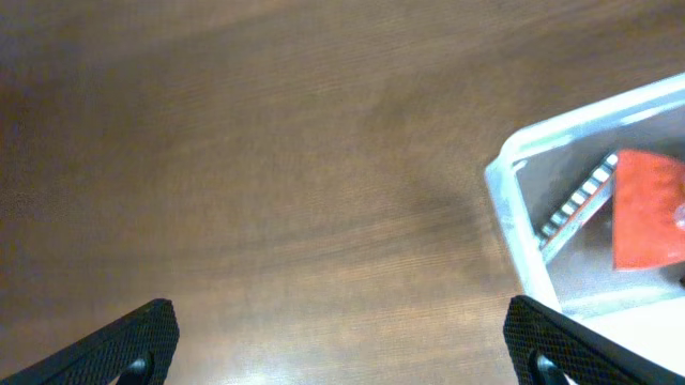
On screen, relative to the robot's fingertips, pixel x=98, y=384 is lower.
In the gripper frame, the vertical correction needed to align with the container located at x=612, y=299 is 14.4 cm down.
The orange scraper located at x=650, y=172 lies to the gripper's right.
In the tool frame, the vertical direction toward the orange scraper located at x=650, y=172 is down.
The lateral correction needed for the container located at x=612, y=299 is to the right.
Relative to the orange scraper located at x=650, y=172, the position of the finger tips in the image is lower.
